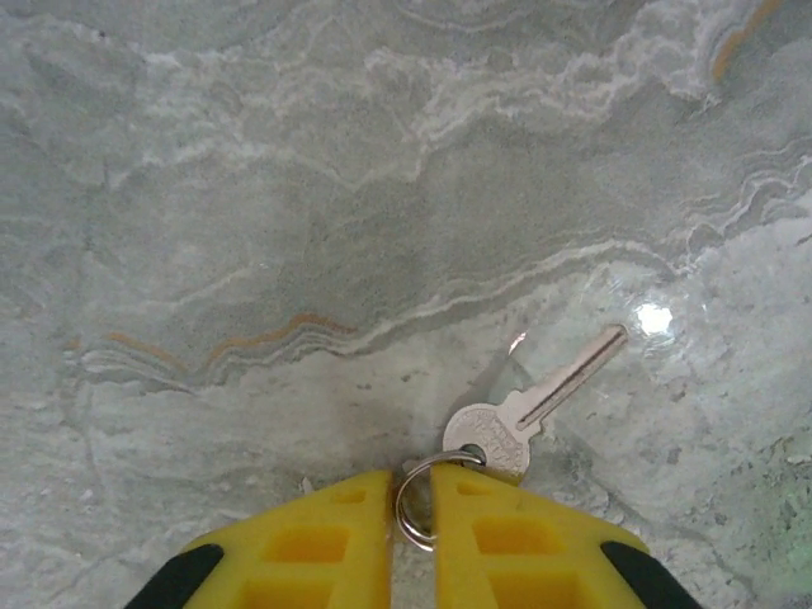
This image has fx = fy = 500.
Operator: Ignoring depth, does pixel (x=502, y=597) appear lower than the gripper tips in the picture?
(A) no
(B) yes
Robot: B
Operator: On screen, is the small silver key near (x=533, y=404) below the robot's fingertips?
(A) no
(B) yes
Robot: A
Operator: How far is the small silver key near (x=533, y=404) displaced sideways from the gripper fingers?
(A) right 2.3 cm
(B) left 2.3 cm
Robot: A
